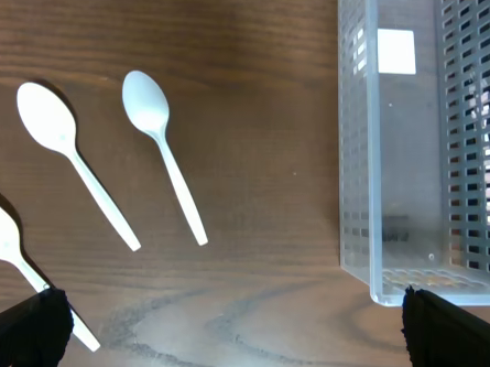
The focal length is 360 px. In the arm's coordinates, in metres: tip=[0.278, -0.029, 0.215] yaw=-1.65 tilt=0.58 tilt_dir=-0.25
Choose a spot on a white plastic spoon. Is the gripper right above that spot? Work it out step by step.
White plastic spoon: pixel (45, 115)
Going straight down, the gripper lands at: (202, 248)
Offset right in the picture ≈ -0.136 m
Offset up in the picture ≈ 0.112 m
Picture right, in the arm's axes = (cos(yaw), sin(yaw)) = (cos(-1.65), sin(-1.65)) = (-0.079, -0.997)
Picture up, in the arm's axes = (-sin(yaw), cos(yaw)) = (0.997, -0.079)
Move = offset right × picture right + offset up × picture up = -0.136 × (-0.079, -0.997) + 0.112 × (0.997, -0.079) = (0.122, 0.127) m
Target = tip + move = (0.278, -0.029) + (0.122, 0.127) = (0.400, 0.098) m
Length of the move = √(0.122² + 0.127²) = 0.176 m
Lined up (within 0.02 m)? 0.176 ≥ 0.02, so no
